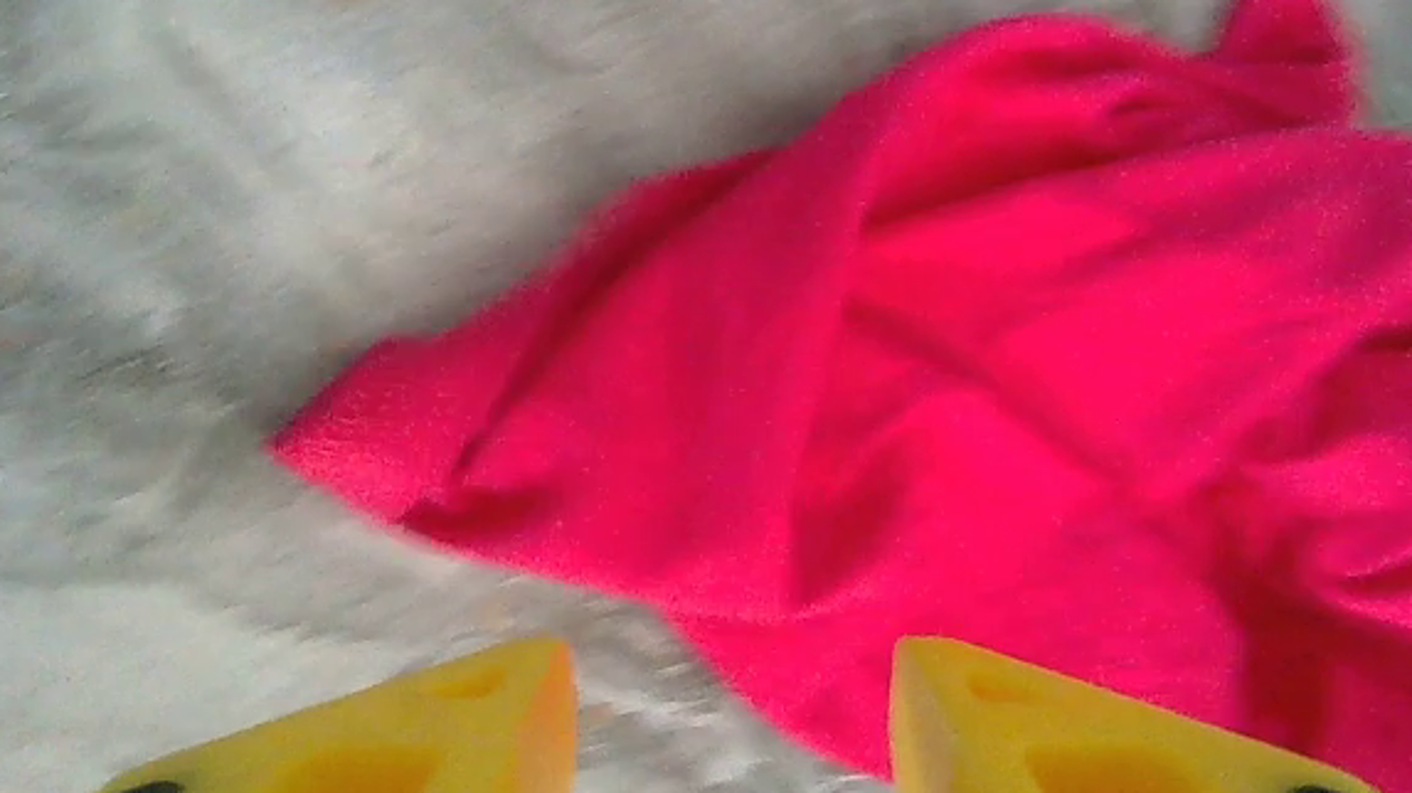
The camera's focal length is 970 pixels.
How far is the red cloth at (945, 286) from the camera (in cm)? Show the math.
Real size ≈ 19.5 cm
Endpoints: (867, 768), (988, 27)
Size in pixels = √((988 - 867)² + (768 - 27)²) = 751 px
Depth = focal length · real size / size in pixels = 970 · 19.5 / 751 = 25.2 cm
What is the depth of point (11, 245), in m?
0.152
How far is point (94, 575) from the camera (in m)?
0.162
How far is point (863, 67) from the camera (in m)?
0.252
